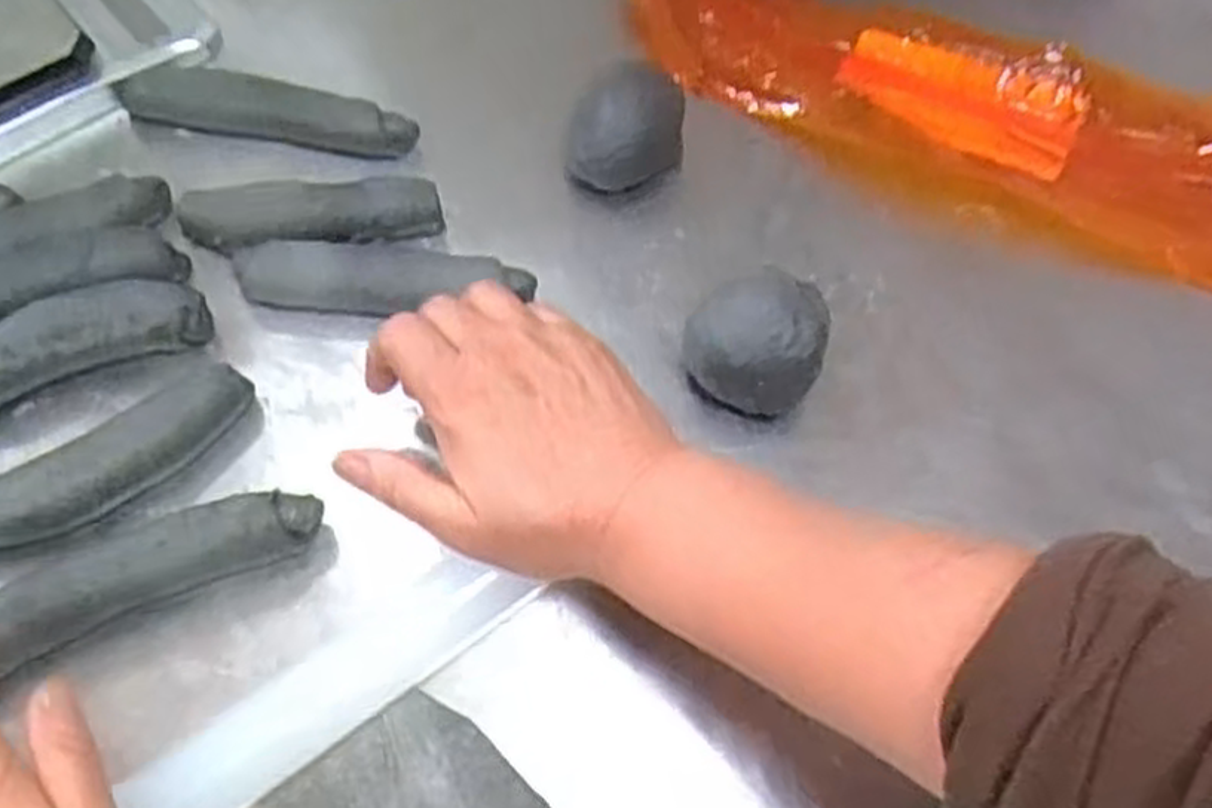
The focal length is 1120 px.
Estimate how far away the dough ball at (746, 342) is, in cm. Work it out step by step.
Endpoints: (764, 267), (764, 419)
True size ~ 6.4 cm
Apparent size = 419 - 267 = 152 px
Depth = focal length * true size / apparent size = 1120 * 6.4 / 152 = 47.2 cm
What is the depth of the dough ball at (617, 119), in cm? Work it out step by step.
Endpoints: (625, 60), (625, 193)
True size ~ 6.3 cm
Apparent size = 193 - 60 = 133 px
Depth = focal length * true size / apparent size = 1120 * 6.3 / 133 = 53.1 cm
